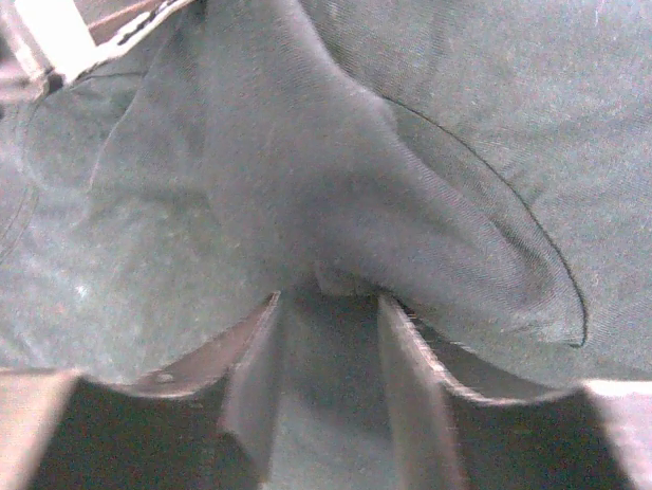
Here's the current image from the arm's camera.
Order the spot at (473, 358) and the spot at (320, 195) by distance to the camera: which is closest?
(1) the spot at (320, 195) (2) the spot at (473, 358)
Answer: 2
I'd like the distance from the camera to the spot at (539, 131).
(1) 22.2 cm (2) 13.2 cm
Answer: 2
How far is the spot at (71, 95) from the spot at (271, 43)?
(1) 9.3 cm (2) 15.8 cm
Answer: 1
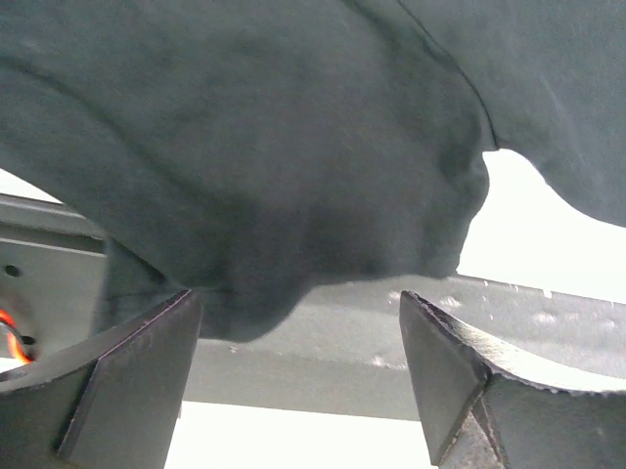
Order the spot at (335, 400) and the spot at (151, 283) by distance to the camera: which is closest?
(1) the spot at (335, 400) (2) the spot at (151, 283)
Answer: 2
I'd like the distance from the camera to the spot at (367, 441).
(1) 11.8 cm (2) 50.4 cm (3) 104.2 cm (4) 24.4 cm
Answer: 4
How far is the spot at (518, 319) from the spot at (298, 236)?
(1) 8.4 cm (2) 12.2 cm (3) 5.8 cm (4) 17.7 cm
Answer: 2
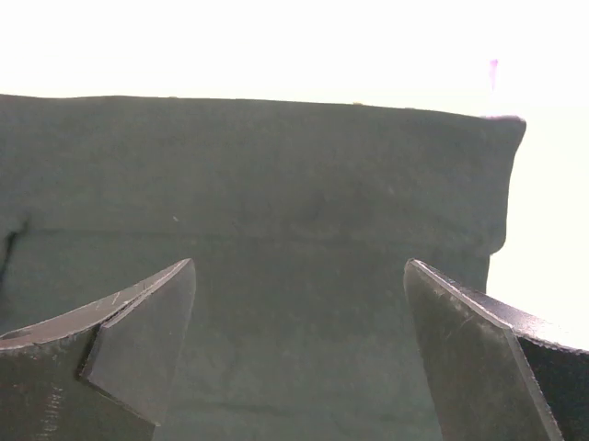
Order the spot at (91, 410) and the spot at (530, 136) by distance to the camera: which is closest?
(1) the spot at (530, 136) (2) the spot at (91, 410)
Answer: 2
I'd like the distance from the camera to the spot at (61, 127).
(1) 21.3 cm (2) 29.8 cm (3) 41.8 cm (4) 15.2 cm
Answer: 2
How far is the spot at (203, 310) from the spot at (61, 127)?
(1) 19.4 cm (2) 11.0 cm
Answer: 1
